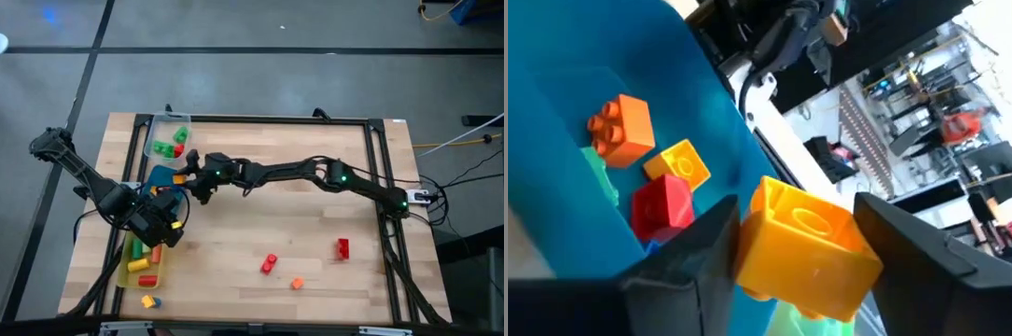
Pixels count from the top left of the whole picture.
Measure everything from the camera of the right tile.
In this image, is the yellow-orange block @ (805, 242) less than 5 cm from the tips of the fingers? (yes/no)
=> yes
